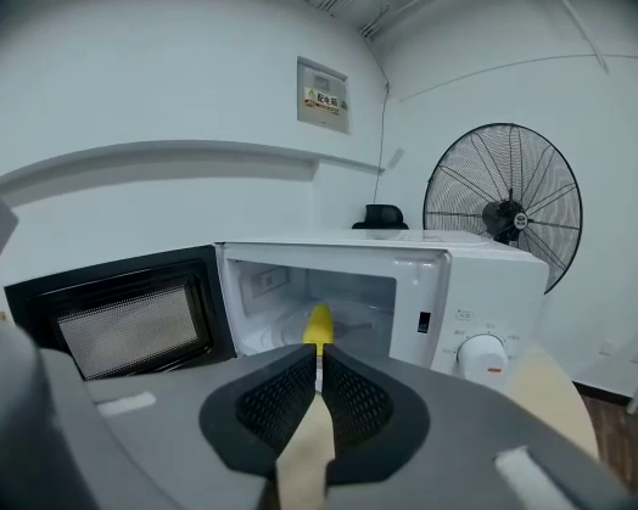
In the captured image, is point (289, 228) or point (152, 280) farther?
point (289, 228)

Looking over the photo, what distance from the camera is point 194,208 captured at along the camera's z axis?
907mm

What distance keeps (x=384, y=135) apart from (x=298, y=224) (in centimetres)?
111.0

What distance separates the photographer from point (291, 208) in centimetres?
122.7

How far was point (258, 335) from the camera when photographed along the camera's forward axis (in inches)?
14.53

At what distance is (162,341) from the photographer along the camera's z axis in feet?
0.796

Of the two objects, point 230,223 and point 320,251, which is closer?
point 320,251

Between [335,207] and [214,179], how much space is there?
0.813m

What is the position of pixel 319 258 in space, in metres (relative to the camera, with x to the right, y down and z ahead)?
(0.001, 0.004, 0.210)

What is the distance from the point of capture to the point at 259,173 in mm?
1075

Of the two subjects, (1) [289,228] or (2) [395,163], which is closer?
(1) [289,228]

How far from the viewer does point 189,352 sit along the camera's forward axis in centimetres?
27.6

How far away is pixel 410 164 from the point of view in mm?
1314

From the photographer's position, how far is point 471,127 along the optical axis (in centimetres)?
87.9

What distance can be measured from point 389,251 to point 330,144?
4.055 feet

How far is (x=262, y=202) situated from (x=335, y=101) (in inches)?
37.75

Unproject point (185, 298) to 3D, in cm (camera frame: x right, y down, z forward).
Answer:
(-23.0, 7.5, 27.3)

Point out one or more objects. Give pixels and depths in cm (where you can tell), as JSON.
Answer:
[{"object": "standing fan", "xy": [503, 219]}, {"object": "control dial", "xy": [482, 353], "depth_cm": 10.1}]
